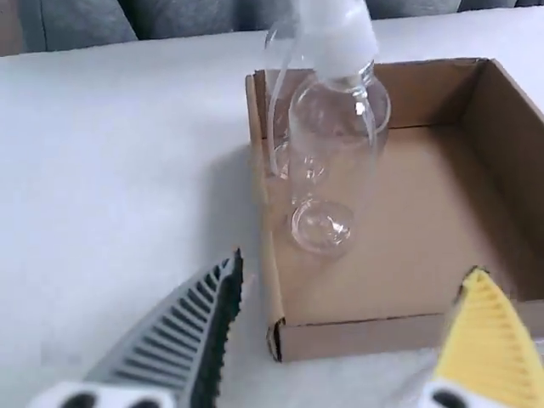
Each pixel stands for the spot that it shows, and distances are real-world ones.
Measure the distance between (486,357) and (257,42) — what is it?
359 mm

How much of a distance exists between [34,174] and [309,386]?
0.739 feet

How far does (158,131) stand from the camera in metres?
0.291

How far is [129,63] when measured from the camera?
0.356m

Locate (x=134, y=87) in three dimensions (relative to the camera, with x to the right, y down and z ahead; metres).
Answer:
(-0.118, -0.100, 0.330)

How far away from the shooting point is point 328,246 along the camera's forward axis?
0.714 ft

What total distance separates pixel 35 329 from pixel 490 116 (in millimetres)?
281

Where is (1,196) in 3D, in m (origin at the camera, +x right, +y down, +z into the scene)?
(-0.177, -0.006, 0.250)

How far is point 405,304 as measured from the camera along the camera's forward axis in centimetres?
19.5

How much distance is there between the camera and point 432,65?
0.776 feet

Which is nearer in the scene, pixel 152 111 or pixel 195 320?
pixel 195 320

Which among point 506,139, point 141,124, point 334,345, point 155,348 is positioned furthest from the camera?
point 141,124

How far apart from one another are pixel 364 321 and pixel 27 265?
0.186 meters

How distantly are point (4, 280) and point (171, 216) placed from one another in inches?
3.74

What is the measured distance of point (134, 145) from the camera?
281mm

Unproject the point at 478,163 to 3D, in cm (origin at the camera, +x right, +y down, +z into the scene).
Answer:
(13.3, -2.7, 24.9)

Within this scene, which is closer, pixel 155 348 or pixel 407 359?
pixel 155 348

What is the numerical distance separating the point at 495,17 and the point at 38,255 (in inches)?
18.83

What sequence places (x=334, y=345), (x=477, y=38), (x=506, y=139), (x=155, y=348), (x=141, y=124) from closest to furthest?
(x=155, y=348) < (x=334, y=345) < (x=506, y=139) < (x=141, y=124) < (x=477, y=38)

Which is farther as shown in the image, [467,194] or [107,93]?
[107,93]

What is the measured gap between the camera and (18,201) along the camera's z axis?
0.814ft

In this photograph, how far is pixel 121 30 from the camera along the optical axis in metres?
0.334

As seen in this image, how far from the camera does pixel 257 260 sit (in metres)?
0.217
